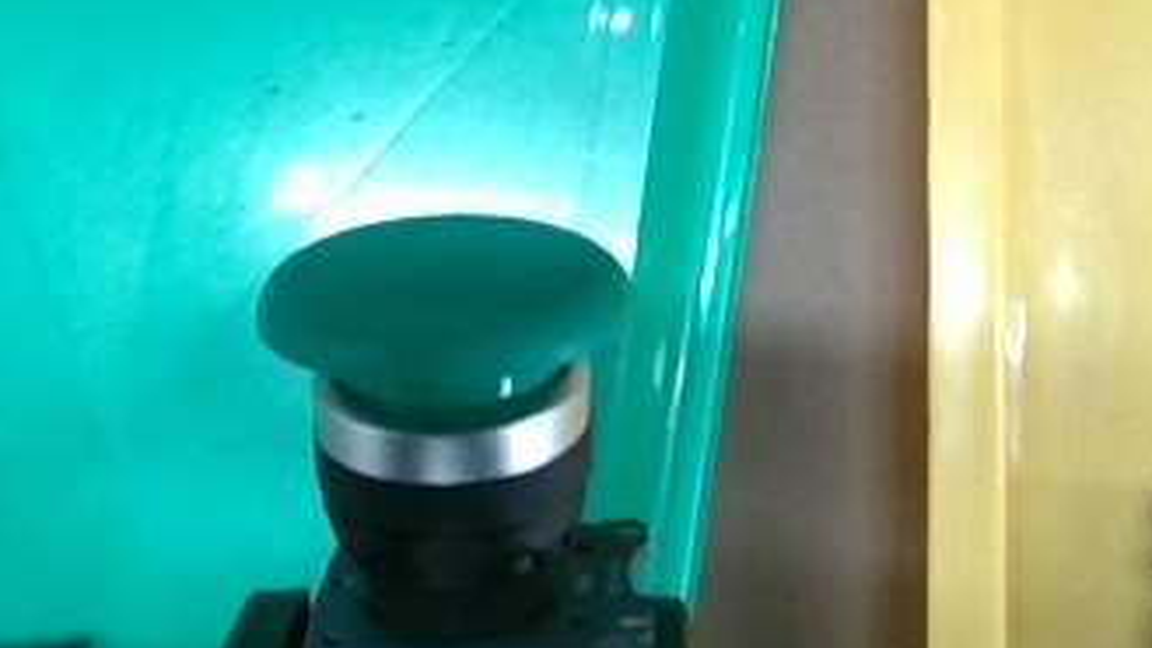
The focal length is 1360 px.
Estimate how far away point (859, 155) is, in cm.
29.4
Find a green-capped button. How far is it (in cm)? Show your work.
Location: (439, 320)
Opposite edges: (264, 342), (628, 290)
Span in pixels = √((628 − 264)² + (342 − 290)²) = 368 px
True span ≈ 3.8 cm
Distance = focal length × true span / span in pixels = 1360 × 3.8 / 368 = 14.0 cm
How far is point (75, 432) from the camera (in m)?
0.296
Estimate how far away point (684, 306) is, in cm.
27.2
